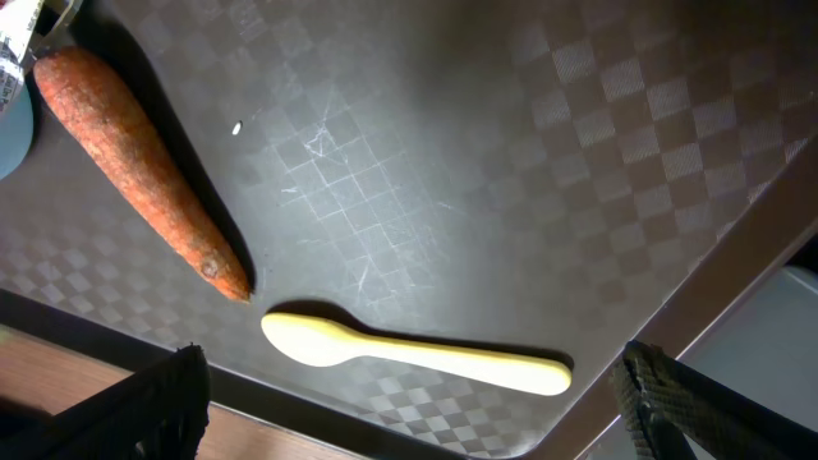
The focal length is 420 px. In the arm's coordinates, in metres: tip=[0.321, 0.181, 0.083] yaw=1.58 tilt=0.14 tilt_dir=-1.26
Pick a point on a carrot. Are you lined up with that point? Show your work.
Carrot: at (92, 102)
Going straight down, the gripper lands at: (435, 213)
Error right in the image: about -0.125 m
Error up in the image: about 0.046 m
Image right, in the arm's axes = (cos(yaw), sin(yaw)) = (cos(1.58), sin(1.58)) = (-0.009, 1.000)
Image up, in the arm's axes = (-sin(yaw), cos(yaw)) = (-1.000, -0.009)
Move = error right * image right + error up * image up = -0.125 * (-0.009, 1.000) + 0.046 * (-1.000, -0.009) = (-0.045, -0.125) m
Target = tip + move = (0.321, 0.181) + (-0.045, -0.125) = (0.276, 0.056) m
Distance to move = sqrt((-0.045)^2 + (-0.125)^2) = 0.133 m
Lined up (within 0.02 m)? 0.133 >= 0.02, so no
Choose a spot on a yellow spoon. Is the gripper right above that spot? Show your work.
Yellow spoon: at (320, 343)
Going straight down, the gripper lands at: (435, 213)
Error right in the image: about -0.057 m
Error up in the image: about -0.076 m
Image right, in the arm's axes = (cos(yaw), sin(yaw)) = (cos(1.58), sin(1.58)) = (-0.009, 1.000)
Image up, in the arm's axes = (-sin(yaw), cos(yaw)) = (-1.000, -0.009)
Move = error right * image right + error up * image up = -0.057 * (-0.009, 1.000) + (-0.076) * (-1.000, -0.009) = (0.077, -0.056) m
Target = tip + move = (0.321, 0.181) + (0.077, -0.056) = (0.398, 0.125) m
Distance to move = sqrt(0.077^2 + (-0.056)^2) = 0.095 m
Lined up (within 0.02 m)? 0.095 >= 0.02, so no
